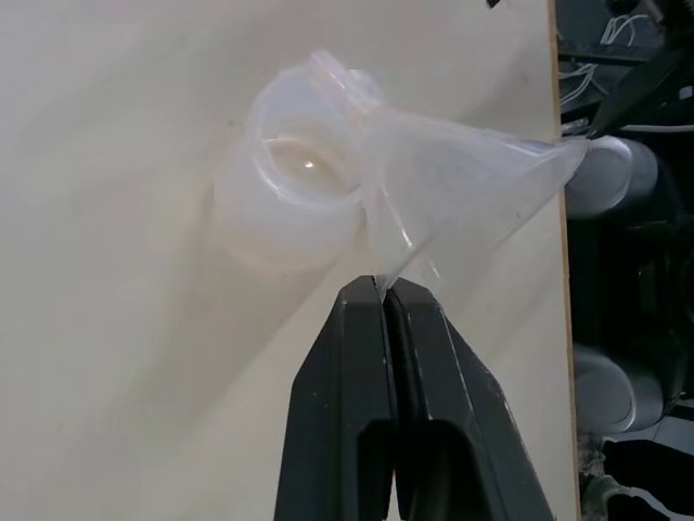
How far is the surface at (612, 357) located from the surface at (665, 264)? 122 mm
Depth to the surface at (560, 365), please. 311 mm
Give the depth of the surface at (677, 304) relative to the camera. 463 mm
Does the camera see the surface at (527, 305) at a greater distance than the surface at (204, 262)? Yes
